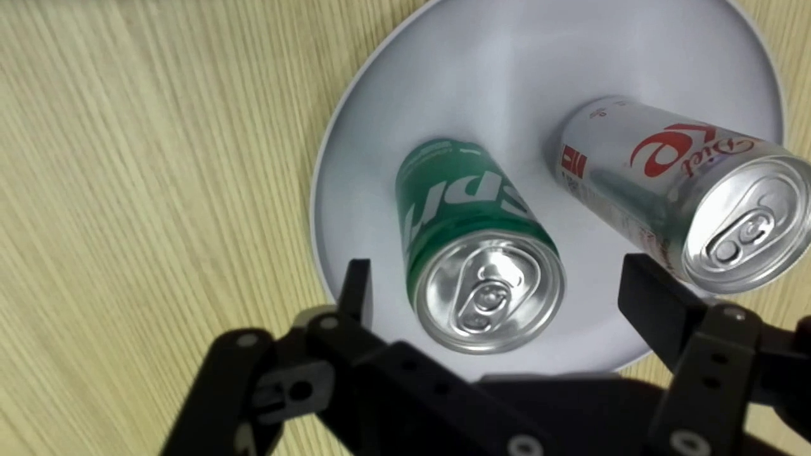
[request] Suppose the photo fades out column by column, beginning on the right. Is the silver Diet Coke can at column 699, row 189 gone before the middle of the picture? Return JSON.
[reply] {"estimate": "yes"}
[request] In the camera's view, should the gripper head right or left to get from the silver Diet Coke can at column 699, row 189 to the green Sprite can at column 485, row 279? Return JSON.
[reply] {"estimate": "left"}
